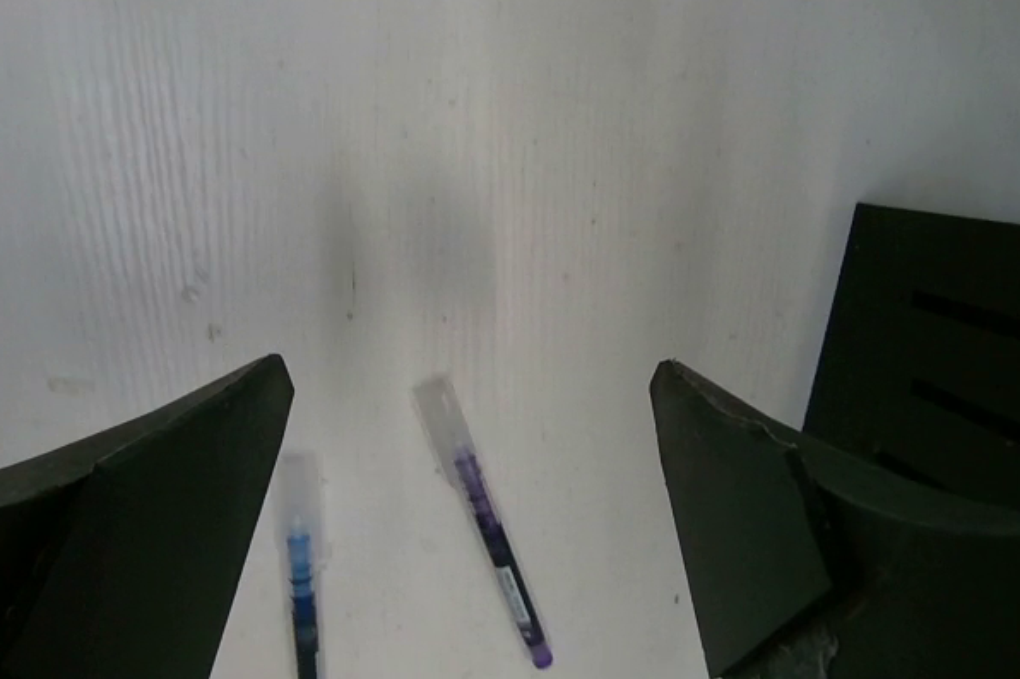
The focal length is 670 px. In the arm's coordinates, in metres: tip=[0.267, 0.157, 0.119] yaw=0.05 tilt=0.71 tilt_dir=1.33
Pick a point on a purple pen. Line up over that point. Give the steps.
Purple pen: at (497, 539)
Going straight down, the gripper lands at: (411, 284)
Offset right in the picture ≈ 0.035 m
Offset up in the picture ≈ -0.111 m
Picture right, in the arm's axes = (cos(yaw), sin(yaw)) = (cos(0.05), sin(0.05)) = (0.999, 0.050)
Picture up, in the arm's axes = (-sin(yaw), cos(yaw)) = (-0.050, 0.999)
Move = offset right × picture right + offset up × picture up = 0.035 × (0.999, 0.050) + (-0.111) × (-0.050, 0.999) = (0.041, -0.109) m
Goal = tip + move = (0.267, 0.157) + (0.041, -0.109) = (0.308, 0.048) m
Distance to move = √(0.041² + (-0.109)²) = 0.116 m
Lined up before moving (within 0.02 m)? 0.116 ≥ 0.02, so no
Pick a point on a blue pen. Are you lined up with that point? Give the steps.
Blue pen: at (303, 589)
Going straight down, the gripper lands at: (411, 284)
Offset right in the picture ≈ -0.045 m
Offset up in the picture ≈ -0.123 m
Picture right, in the arm's axes = (cos(yaw), sin(yaw)) = (cos(0.05), sin(0.05)) = (0.999, 0.050)
Picture up, in the arm's axes = (-sin(yaw), cos(yaw)) = (-0.050, 0.999)
Move = offset right × picture right + offset up × picture up = -0.045 × (0.999, 0.050) + (-0.123) × (-0.050, 0.999) = (-0.039, -0.125) m
Goal = tip + move = (0.267, 0.157) + (-0.039, -0.125) = (0.228, 0.032) m
Distance to move = √((-0.039)² + (-0.125)²) = 0.131 m
Lined up (within 0.02 m)? 0.131 ≥ 0.02, so no
